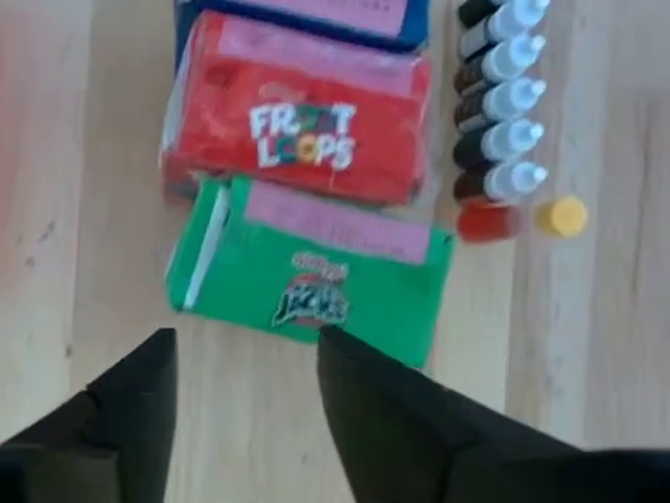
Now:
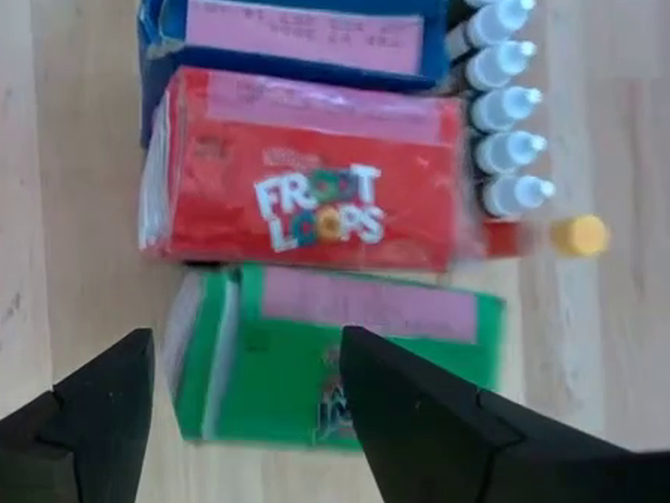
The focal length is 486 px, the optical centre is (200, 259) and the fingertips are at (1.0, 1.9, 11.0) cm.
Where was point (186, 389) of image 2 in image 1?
[176, 269]
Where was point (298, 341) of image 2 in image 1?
[273, 244]
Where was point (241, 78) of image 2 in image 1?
[252, 24]
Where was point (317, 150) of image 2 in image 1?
[305, 88]
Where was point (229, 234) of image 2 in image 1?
[224, 147]
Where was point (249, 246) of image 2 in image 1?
[239, 159]
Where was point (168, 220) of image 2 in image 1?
[178, 134]
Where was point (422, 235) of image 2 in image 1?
[386, 169]
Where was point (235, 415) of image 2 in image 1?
[212, 297]
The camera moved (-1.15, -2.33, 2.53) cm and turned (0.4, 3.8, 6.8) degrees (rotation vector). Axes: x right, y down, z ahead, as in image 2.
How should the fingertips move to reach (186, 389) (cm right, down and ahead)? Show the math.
Match in image 1: (176, 269)
Lens distortion: small
Without the rotation = (176, 269) rotated by (-0.4, -3.8, -6.8) degrees = (145, 277)
Parallax in y = 277 - 389 = -112 px
Pixels from centre = 277 - 259 = 18 px
Depth = (focal length * move down - pixels from centre * move ahead) / parallax = (486 * (-2.33) - 18 * 2.53) / (-112) = (-1132.38 - 45.54) / (-112) = -1177.92 / (-112) = 10.5 cm
Right of the camera = (x - centre x) * depth / focal length = (186 - 200) * 10.5 / 486 = -0.3 cm
Down from the camera = (y - centre y) * depth / focal length = (389 - 259) * 10.5 / 486 = 2.8 cm
Offset = (right, down, depth) - fingertips = (-0.3, 2.8, 10.5) - (1.0, 1.9, 11.0) = (-1.3, 0.9, -0.5) cm
Between the fingers? yes
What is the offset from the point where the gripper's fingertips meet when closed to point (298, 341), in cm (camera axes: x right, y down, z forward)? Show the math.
Match in image 1: (273, 244)
Lens distortion: small
Without the rotation = (273, 244) rotated by (-0.4, -3.8, -6.8) degrees = (238, 241)
Parallax in y = 241 - 341 = -100 px
Pixels from centre = 241 - 259 = -18 px
Depth = (focal length * move down - pixels from centre * move ahead) / parallax = (486 * (-2.33) - (-18) * 2.53) / (-100) = (-1132.38 - (-45.54)) / (-100) = -1086.84 / (-100) = 10.9 cm
Right of the camera = (x - centre x) * depth / focal length = (298 - 200) * 10.9 / 486 = 2.2 cm
Down from the camera = (y - centre y) * depth / focal length = (341 - 259) * 10.9 / 486 = 1.8 cm
Offset = (right, down, depth) - fingertips = (2.2, 1.8, 10.9) - (1.0, 1.9, 11.0) = (1.2, -0.1, -0.1) cm
Between the fingers? yes
